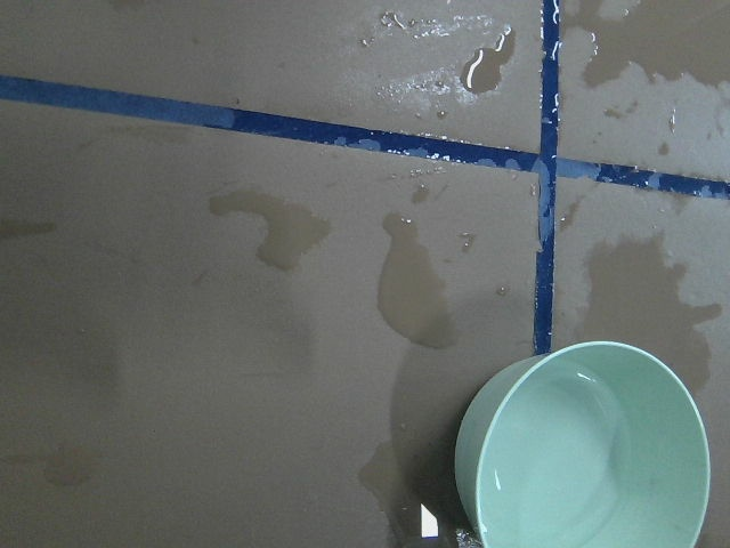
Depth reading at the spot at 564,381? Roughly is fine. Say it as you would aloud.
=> Twenty-six centimetres.
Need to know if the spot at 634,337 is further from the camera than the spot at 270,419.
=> Yes.
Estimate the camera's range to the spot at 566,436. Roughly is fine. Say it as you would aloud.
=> Twenty-seven centimetres.
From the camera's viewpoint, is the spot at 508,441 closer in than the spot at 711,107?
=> Yes.
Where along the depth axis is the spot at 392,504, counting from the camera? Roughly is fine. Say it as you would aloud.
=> Twenty-five centimetres.
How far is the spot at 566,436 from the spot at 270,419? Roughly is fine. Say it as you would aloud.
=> Fifteen centimetres.
